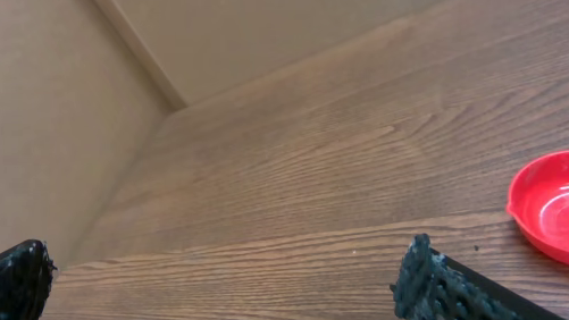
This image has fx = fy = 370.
Figure out whether the bowl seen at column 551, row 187 lies left or right of the hand. right
From the fingertips, how far forward (along the gripper axis) is the bowl? Report lengths in cm. 11 cm
